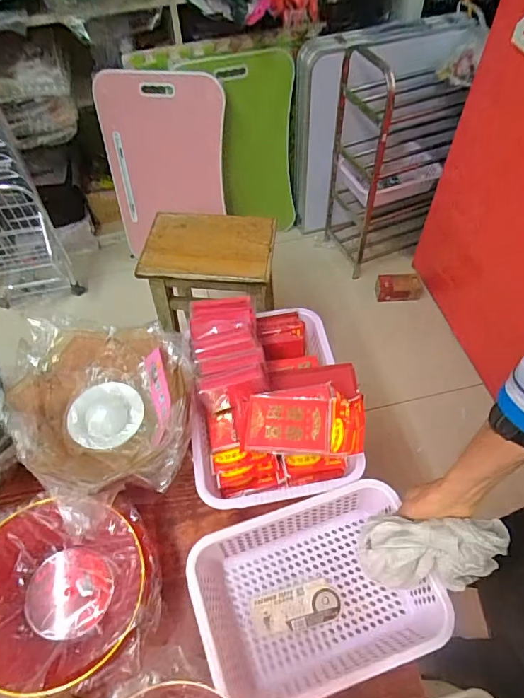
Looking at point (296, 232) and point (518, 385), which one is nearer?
point (518, 385)

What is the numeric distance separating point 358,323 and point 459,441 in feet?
1.713

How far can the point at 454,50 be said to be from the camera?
4.495 ft

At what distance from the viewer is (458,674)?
0.750m

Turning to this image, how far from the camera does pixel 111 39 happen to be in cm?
140.5

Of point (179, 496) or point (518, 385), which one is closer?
point (518, 385)

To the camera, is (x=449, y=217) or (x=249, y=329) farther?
(x=449, y=217)

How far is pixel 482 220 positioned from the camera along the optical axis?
1.472 meters

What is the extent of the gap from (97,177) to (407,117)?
1122 mm

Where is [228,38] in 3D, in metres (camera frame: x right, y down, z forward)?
(-0.101, -0.925, 1.460)

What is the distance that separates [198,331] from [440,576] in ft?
1.649

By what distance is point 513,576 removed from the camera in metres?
0.609

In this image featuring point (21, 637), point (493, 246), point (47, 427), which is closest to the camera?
point (21, 637)

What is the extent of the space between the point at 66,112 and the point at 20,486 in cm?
116.8

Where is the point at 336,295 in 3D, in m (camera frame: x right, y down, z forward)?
(0.275, -0.184, 1.637)

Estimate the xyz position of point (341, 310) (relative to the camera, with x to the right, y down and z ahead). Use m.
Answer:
(0.284, -0.127, 1.592)

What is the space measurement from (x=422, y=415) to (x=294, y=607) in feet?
2.956

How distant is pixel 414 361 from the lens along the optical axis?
1581mm

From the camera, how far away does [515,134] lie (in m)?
1.227

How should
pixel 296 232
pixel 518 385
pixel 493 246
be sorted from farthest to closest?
1. pixel 296 232
2. pixel 493 246
3. pixel 518 385

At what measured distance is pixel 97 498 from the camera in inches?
23.39

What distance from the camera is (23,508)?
60.2 centimetres
